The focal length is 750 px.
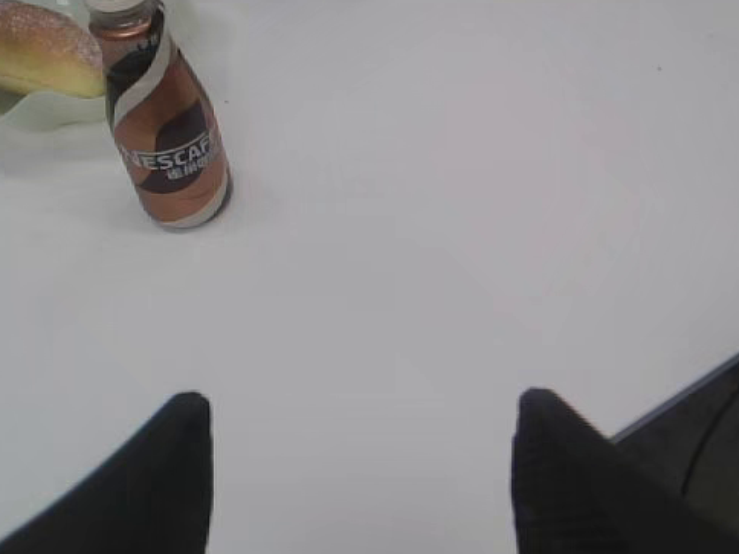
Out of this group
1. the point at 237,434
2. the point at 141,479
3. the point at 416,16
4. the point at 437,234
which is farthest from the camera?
the point at 416,16

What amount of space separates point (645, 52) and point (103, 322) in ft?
1.344

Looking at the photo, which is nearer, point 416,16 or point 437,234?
point 437,234

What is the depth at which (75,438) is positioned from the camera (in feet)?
1.258

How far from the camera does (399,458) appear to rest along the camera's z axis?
14.58 inches

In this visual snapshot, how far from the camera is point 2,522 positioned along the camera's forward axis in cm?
36.0

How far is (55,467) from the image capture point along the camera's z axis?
0.375m

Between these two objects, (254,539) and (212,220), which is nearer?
(254,539)

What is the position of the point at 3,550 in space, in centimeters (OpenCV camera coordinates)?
(-3.7, 2.7, 7.6)

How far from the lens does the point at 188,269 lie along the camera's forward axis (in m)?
0.443

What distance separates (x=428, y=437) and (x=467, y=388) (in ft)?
0.111

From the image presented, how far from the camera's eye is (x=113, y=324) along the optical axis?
1.386ft

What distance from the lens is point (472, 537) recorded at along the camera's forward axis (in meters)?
0.348

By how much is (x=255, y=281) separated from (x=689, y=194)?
0.868ft

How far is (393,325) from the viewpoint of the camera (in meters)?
0.414

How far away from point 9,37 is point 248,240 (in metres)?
0.214

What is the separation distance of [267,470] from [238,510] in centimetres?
2.2

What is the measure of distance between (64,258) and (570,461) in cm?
41.5

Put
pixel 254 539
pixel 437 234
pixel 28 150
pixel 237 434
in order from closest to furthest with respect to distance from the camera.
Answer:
pixel 254 539, pixel 237 434, pixel 437 234, pixel 28 150

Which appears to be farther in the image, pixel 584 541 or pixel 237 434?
pixel 237 434

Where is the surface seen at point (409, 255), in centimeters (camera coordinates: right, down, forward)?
(2.4, -1.3, 44.2)

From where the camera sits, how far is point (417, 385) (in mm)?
393

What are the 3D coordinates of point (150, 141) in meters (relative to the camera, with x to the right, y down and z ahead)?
(-0.118, -0.073, 0.399)
